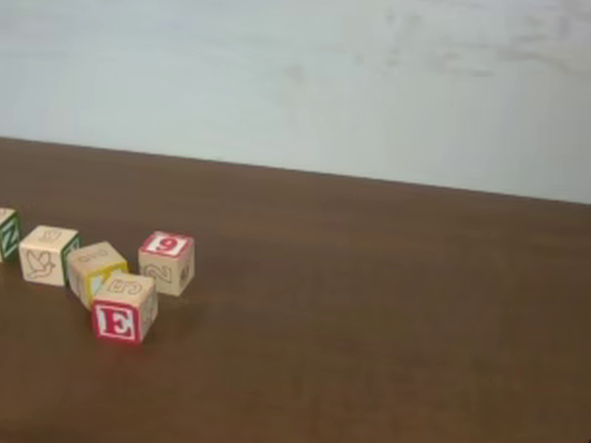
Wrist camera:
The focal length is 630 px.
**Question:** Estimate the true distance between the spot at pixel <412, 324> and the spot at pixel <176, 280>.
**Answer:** 162 mm

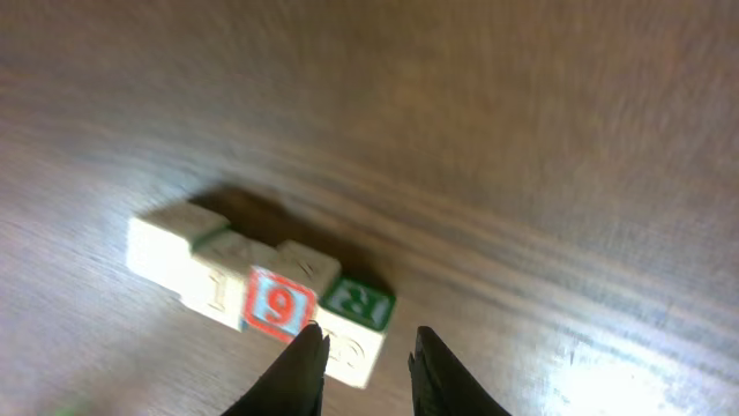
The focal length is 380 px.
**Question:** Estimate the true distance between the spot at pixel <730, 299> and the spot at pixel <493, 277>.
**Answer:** 80 mm

